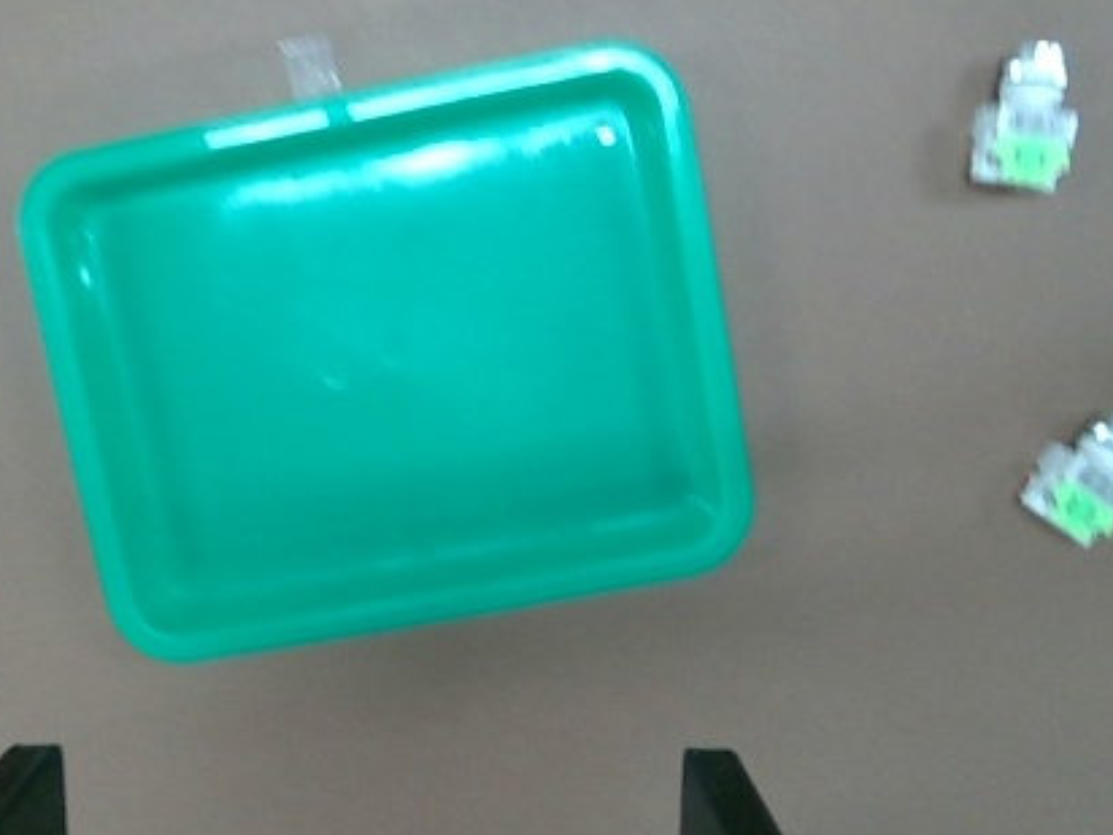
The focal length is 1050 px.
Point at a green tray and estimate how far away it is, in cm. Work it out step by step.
Position in the image: (390, 344)
Edge pixels: (65, 422), (720, 294)
Size in the image = √((720 - 65)² + (422 - 294)²) = 667 px
Real size ≈ 32.7 cm
Distance from the camera = focal length · real size / size in the image = 1050 · 32.7 / 667 = 51.5 cm
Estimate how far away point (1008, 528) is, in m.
0.546
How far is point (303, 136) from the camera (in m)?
0.509
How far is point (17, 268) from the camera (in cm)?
54.5
